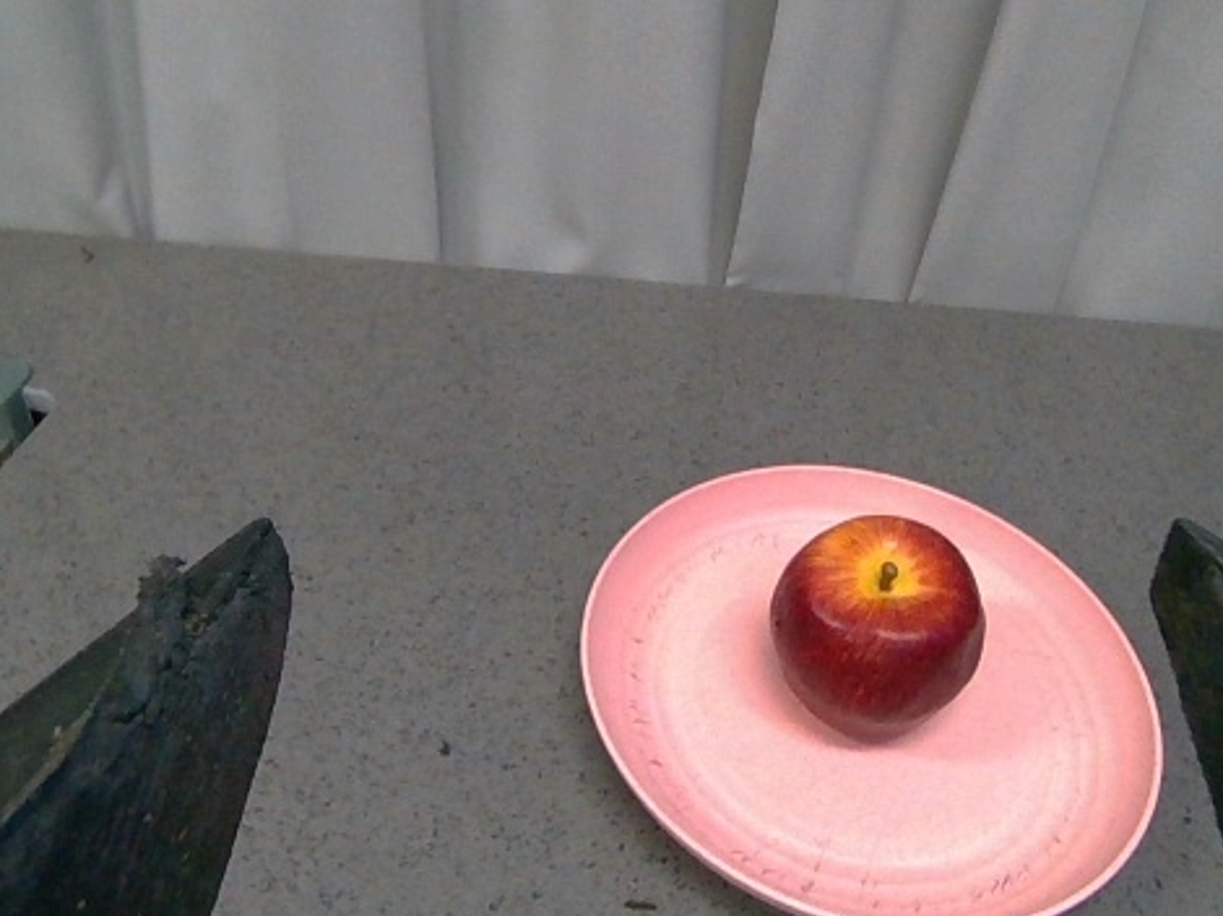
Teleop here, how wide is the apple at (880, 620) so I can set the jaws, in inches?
3.2 inches.
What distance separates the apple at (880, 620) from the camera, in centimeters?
37.4 centimeters.
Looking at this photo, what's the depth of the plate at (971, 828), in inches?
15.0 inches.
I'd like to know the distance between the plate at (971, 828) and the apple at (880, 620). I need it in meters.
0.087 meters.
